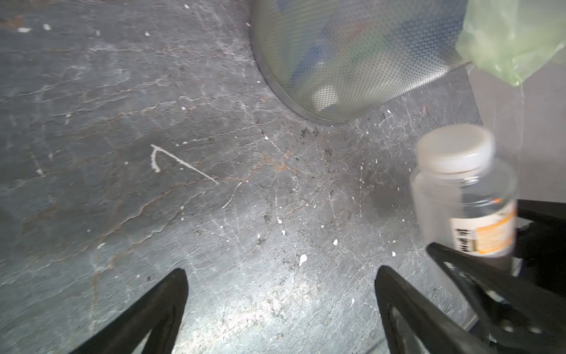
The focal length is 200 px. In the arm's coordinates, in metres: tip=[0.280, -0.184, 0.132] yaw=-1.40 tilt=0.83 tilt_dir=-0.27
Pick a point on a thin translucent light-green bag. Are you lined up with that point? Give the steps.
Thin translucent light-green bag: at (511, 37)
Going straight down, the gripper lands at: (230, 252)
Offset right in the picture ≈ 0.113 m
Offset up in the picture ≈ 0.120 m
Picture right, in the arm's axes = (cos(yaw), sin(yaw)) = (cos(-1.40), sin(-1.40)) = (0.170, -0.985)
Picture up, in the arm's axes = (-sin(yaw), cos(yaw)) = (0.985, 0.170)
Move = offset right × picture right + offset up × picture up = 0.113 × (0.170, -0.985) + 0.120 × (0.985, 0.170) = (0.137, -0.091) m
New position = tip + move = (0.280, -0.184) + (0.137, -0.091) = (0.417, -0.275) m
Distance to move = √(0.137² + (-0.091)²) = 0.164 m
Lined up (within 0.02 m)? 0.164 ≥ 0.02, so no
